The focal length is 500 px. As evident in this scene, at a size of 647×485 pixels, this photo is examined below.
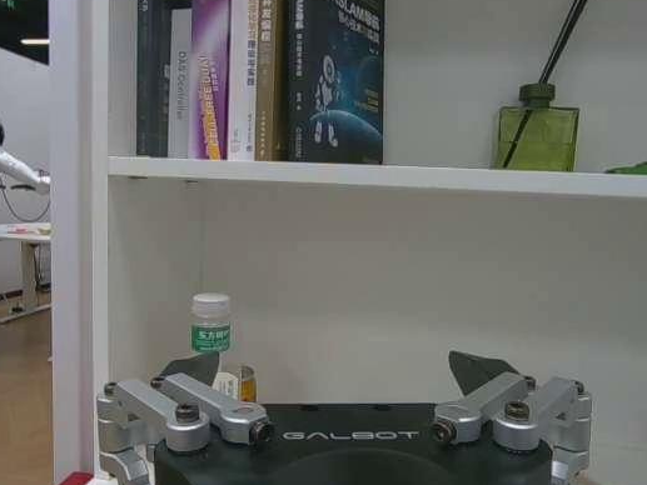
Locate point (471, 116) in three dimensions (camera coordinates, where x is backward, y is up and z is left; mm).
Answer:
(-645, 163, -191)

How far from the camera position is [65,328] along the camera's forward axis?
781 millimetres

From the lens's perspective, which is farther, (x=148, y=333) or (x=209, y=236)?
(x=209, y=236)

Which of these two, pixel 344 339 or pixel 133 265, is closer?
pixel 133 265

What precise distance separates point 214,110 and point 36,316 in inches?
158.91

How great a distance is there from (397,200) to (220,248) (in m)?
0.26

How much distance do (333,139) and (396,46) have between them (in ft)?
0.65

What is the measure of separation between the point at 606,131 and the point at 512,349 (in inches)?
11.91

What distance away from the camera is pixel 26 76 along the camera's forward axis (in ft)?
14.73

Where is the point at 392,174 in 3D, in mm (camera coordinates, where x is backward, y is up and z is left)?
(-434, 60, -60)

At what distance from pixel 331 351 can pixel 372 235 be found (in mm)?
178

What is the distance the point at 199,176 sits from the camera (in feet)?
1.33

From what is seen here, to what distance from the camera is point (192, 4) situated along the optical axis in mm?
563

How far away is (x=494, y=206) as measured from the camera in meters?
0.65

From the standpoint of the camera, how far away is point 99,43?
1.323 feet

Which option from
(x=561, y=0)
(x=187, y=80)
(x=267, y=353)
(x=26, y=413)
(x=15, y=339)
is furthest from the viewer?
(x=15, y=339)

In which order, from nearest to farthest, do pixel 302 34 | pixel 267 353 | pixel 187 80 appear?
pixel 302 34 < pixel 187 80 < pixel 267 353

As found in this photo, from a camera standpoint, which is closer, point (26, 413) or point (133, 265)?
point (133, 265)

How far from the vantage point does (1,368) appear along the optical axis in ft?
9.02

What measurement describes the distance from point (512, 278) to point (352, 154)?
278 millimetres

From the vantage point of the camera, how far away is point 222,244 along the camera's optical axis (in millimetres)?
719

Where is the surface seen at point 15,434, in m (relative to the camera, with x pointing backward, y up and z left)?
(-2.024, -0.814, 1.303)

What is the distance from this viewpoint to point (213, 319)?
50.6 cm
